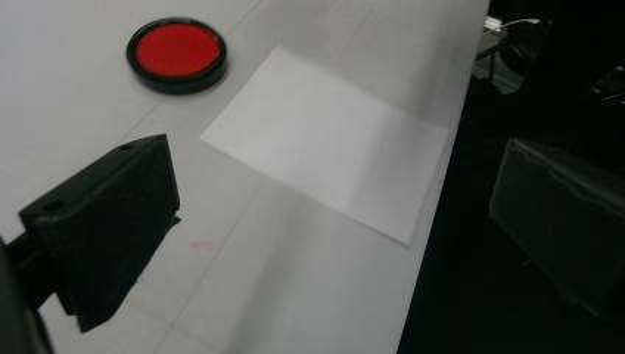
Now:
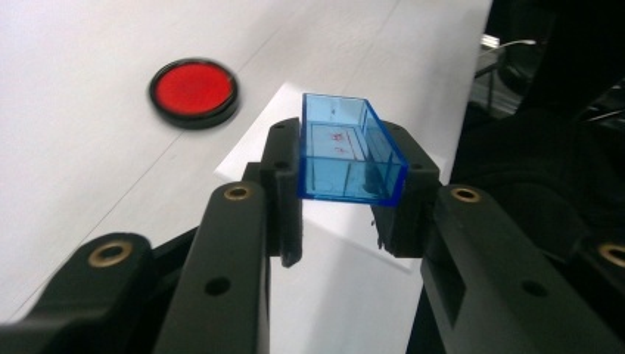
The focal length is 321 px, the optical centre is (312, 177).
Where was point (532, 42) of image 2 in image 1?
[537, 21]
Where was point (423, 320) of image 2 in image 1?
[422, 299]
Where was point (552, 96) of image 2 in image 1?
[558, 72]
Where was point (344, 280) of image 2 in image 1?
[338, 256]
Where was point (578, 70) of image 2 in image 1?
[589, 43]
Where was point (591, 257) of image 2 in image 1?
on the gripper
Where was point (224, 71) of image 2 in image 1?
[211, 32]
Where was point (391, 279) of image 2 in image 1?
[388, 255]
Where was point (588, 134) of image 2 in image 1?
[598, 110]
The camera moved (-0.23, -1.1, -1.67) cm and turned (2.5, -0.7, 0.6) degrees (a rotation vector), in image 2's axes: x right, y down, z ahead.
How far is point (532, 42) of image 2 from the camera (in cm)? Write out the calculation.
Same point in image 1: (537, 21)
Lens distortion: small
Without the rotation = (537, 21) rotated by (-2.5, 0.7, -0.6) degrees = (537, 34)
Disparity in y = 34 - 42 = -8 px, too small to triangulate
Depth by eye ≈ 79.7 cm
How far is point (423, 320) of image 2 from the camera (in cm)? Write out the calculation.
Same point in image 1: (422, 299)
Lens distortion: small
Without the rotation = (422, 299) rotated by (-2.5, 0.7, -0.6) degrees = (430, 315)
Disparity in x = 430 - 423 = 7 px, too small to triangulate
Depth by eye ≈ 20.2 cm
